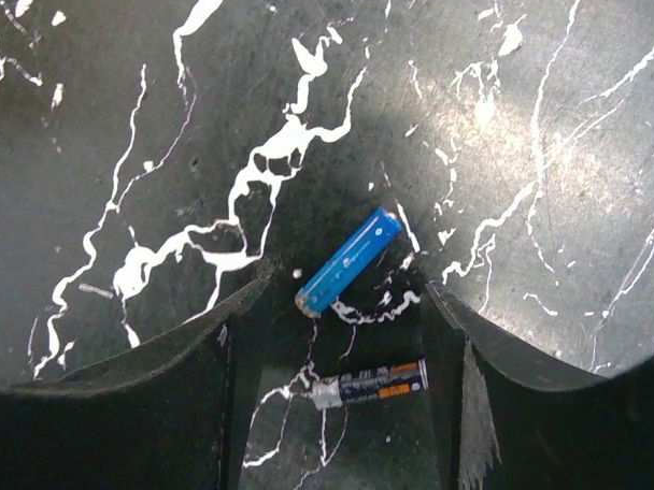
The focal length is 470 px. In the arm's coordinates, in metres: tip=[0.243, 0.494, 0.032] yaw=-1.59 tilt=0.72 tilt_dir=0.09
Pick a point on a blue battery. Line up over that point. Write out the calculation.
Blue battery: at (350, 261)
Where the gripper would land: (343, 290)
Offset right in the image ≈ 0.002 m
Offset up in the image ≈ 0.010 m
Image right, in the arm's axes = (cos(yaw), sin(yaw)) = (cos(-1.59), sin(-1.59)) = (-0.019, -1.000)
Image up, in the arm's axes = (-sin(yaw), cos(yaw)) = (1.000, -0.019)
Move = offset right * image right + offset up * image up = 0.002 * (-0.019, -1.000) + 0.010 * (1.000, -0.019) = (0.010, -0.002) m
New position = tip + move = (0.243, 0.494) + (0.010, -0.002) = (0.253, 0.492) m
Distance to move = sqrt(0.010^2 + (-0.002)^2) = 0.010 m
Lined up to begin with (within 0.02 m)? 0.010 < 0.02, so yes
